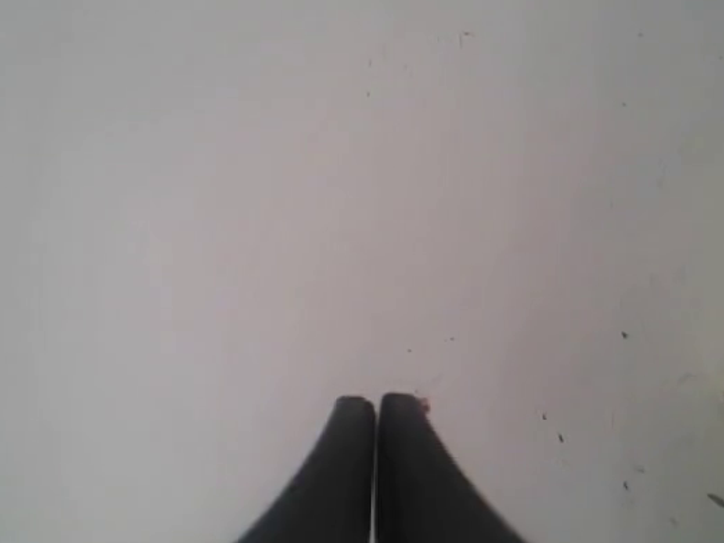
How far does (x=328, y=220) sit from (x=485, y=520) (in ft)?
0.694

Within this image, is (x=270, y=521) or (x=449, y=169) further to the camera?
(x=449, y=169)

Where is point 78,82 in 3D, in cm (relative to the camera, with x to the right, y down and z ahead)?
(-12.2, -8.1, 29.5)

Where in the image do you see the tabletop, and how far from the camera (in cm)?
(620, 335), 27.9 cm

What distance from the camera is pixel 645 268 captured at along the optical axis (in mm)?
282

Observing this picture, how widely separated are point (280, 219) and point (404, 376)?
83mm

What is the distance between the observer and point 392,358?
27.9cm

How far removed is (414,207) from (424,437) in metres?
0.191

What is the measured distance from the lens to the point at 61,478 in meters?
0.276

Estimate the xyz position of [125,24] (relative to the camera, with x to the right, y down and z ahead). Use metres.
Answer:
(-0.102, -0.107, 0.296)

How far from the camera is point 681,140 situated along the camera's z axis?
288 mm

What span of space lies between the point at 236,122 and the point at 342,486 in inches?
9.00

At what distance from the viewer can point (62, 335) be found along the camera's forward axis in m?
0.284

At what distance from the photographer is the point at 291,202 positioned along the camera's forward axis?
0.933ft

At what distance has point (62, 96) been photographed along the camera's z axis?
0.294 metres

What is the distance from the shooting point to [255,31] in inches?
11.51

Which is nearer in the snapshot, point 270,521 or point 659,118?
point 270,521
